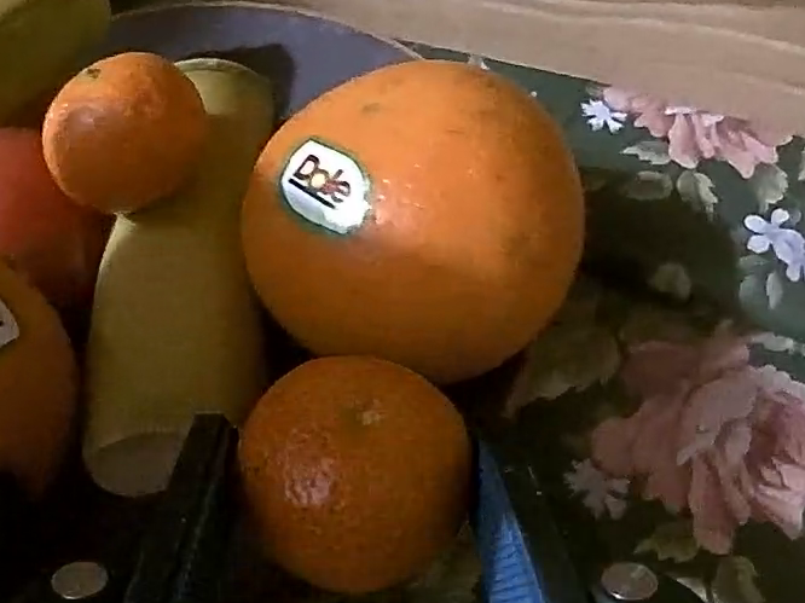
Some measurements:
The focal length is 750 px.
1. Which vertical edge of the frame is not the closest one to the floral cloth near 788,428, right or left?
Left.
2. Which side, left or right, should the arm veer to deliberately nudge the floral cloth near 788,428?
Right.
